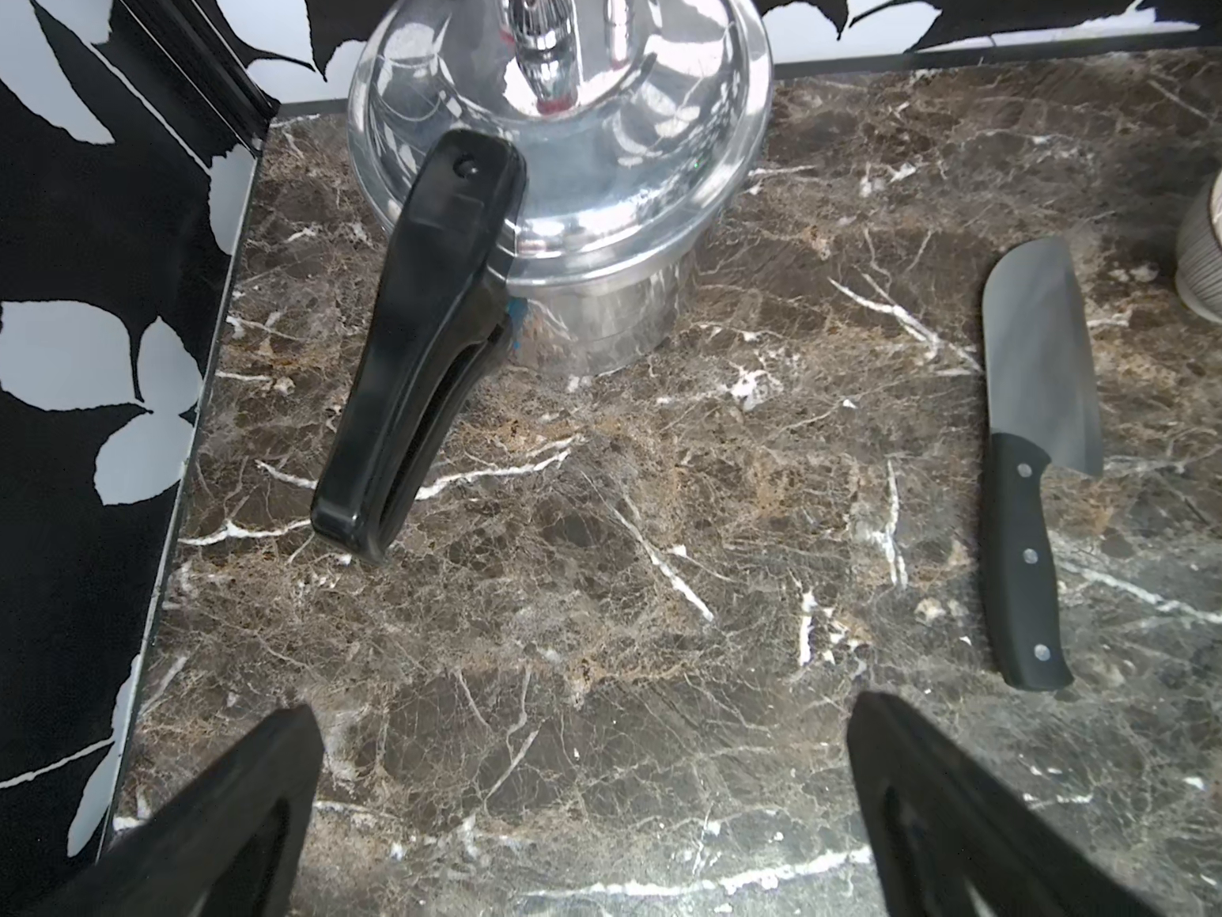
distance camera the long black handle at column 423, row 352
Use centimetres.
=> 20.4
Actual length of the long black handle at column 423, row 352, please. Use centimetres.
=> 17.0
